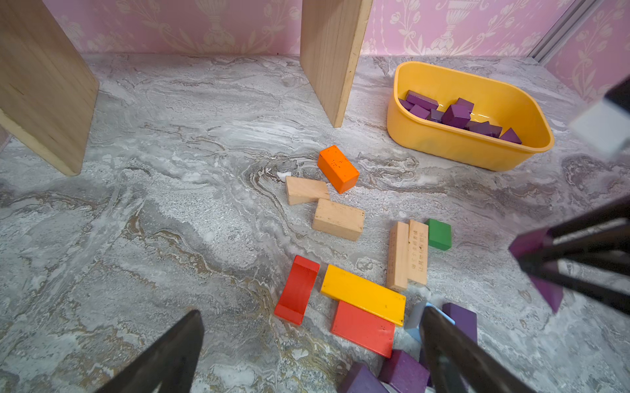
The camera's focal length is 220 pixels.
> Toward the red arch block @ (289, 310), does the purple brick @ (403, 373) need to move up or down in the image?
Up
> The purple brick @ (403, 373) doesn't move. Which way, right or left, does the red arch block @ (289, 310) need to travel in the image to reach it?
Right
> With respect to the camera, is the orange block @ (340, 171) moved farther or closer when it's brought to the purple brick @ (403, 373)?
Closer
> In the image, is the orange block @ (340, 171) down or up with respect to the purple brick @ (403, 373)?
Up
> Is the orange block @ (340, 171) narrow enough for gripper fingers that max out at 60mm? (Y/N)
Y
